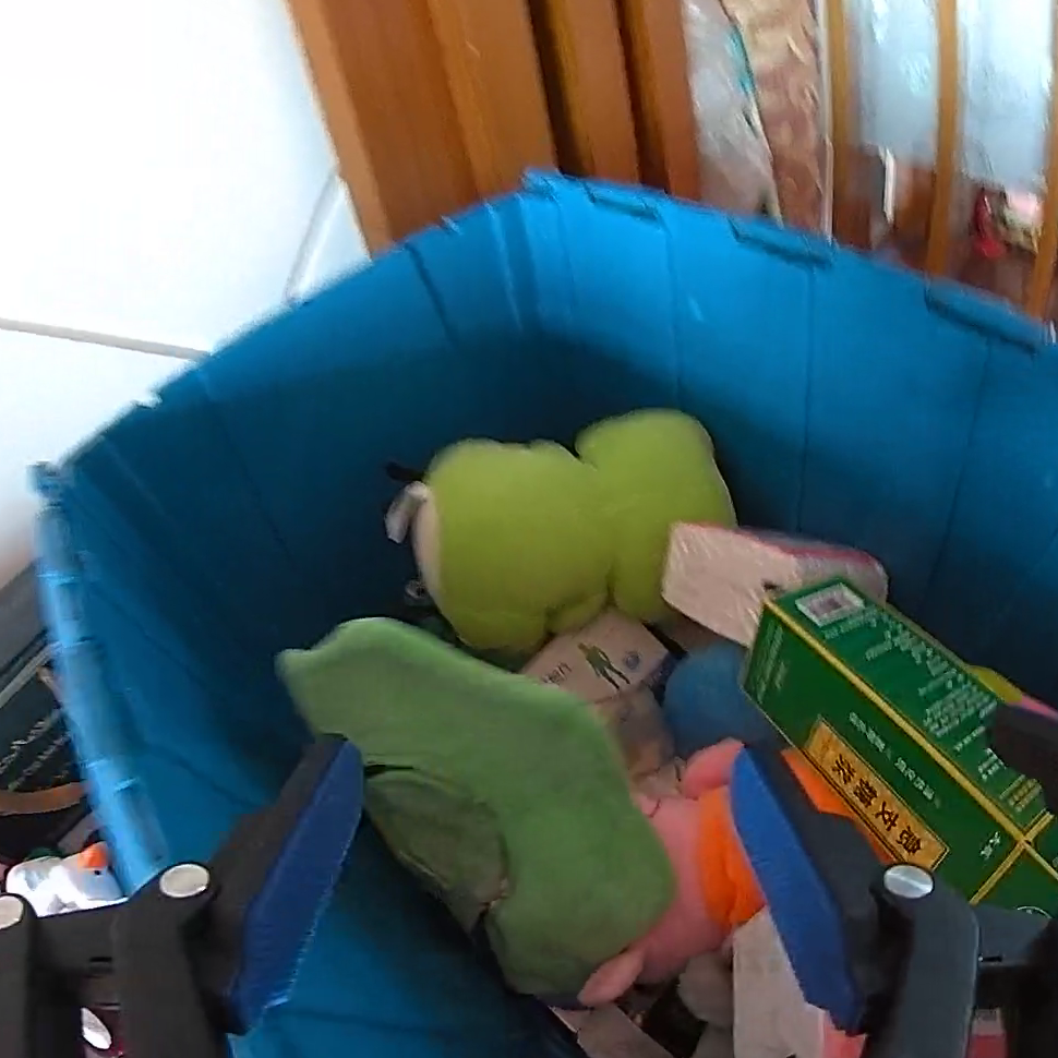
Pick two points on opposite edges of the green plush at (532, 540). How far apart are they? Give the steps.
Real span ~ 18.2 cm
Endpoints: (417, 560), (732, 507)
Span in the image = sqrt((732 - 417)**2 + (560 - 507)**2) = 319 px
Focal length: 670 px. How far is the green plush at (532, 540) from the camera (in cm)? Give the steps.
Depth = focal length * real span / span in the image = 670 * 18.2 / 319 = 38.2 cm
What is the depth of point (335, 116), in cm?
47.3
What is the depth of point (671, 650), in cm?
39.4
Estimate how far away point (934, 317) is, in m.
0.25
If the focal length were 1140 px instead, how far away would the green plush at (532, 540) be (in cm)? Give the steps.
Depth = focal length * real span / span in the image = 1140 * 18.2 / 319 = 65.0 cm
